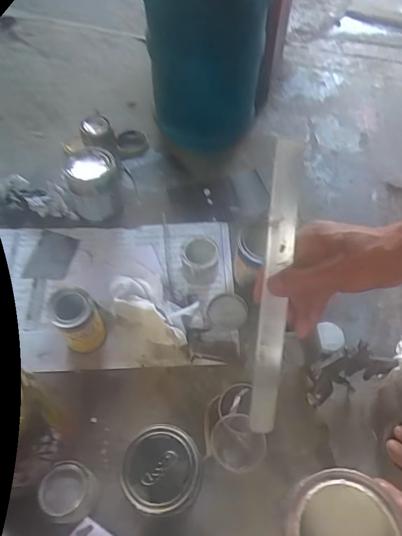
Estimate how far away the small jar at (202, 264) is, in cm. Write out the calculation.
Endpoints: (201, 236), (201, 286)
Actual size ≈ 10.0 cm
Size in pixels = 286 − 236 = 50 px
Focal length ≈ 410 px
Depth = focal length × actual size ÷ size in pixels = 410 × 10.0 ÷ 50 = 82.0 cm
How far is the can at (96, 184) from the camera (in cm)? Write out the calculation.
Endpoints: (92, 147), (93, 222)
Actual size ≈ 15.9 cm
Size in pixels = √((93 − 92)² + (222 − 147)²) = 75 px
Depth = focal length × actual size ÷ size in pixels = 410 × 15.9 ÷ 75 = 86.9 cm
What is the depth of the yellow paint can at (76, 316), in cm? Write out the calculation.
Endpoints: (57, 289), (98, 349)
Actual size ≈ 12.2 cm
Size in pixels = √((98 − 57)² + (349 − 289)²) = 73 px
Depth = focal length × actual size ÷ size in pixels = 410 × 12.2 ÷ 73 = 68.5 cm
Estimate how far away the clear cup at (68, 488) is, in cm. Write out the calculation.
Endpoints: (68, 460), (68, 523)
Actual size ≈ 9.3 cm
Size in pixels = 523 − 460 = 63 px
Depth = focal length × actual size ÷ size in pixels = 410 × 9.3 ÷ 63 = 60.5 cm
